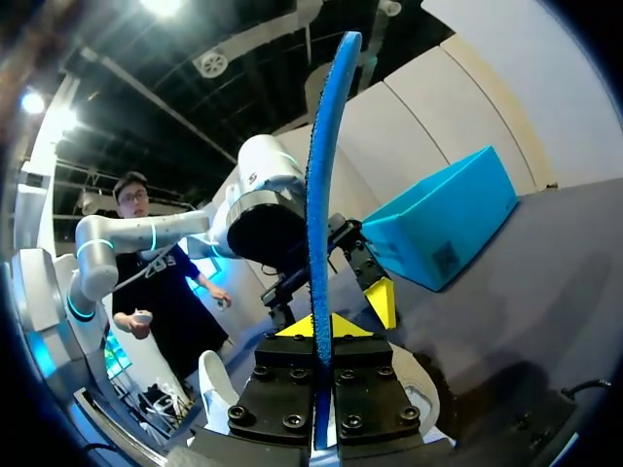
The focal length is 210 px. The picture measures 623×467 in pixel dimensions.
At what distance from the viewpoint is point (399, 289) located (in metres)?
0.387

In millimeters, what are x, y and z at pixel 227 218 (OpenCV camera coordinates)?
(-90, -19, 174)

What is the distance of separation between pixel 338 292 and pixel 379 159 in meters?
1.531

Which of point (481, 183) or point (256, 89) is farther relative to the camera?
point (256, 89)

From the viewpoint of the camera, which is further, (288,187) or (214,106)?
(214,106)

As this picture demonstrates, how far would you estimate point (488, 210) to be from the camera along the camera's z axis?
0.943ft

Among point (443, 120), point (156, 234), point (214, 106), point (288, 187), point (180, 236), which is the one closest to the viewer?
point (288, 187)

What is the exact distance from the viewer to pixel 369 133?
5.659ft

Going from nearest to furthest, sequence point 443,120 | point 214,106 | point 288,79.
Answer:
1. point 443,120
2. point 214,106
3. point 288,79

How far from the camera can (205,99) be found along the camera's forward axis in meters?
3.351

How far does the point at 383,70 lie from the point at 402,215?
19.797 feet

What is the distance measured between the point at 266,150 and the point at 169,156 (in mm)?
5964

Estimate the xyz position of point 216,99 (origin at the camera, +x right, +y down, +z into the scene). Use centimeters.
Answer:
(-258.3, -333.3, 354.0)

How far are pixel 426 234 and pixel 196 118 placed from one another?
5.593 metres

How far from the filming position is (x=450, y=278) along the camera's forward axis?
0.284 meters

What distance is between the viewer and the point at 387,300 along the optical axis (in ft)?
0.467

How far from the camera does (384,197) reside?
6.004 ft

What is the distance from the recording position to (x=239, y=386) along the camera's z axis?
1.142 ft

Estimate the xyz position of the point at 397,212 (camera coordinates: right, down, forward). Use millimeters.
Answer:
(242, -89, 650)

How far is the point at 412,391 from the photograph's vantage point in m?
0.082

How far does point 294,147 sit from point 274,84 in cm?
407.5

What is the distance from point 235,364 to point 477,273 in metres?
0.661

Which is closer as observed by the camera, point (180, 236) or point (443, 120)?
point (180, 236)
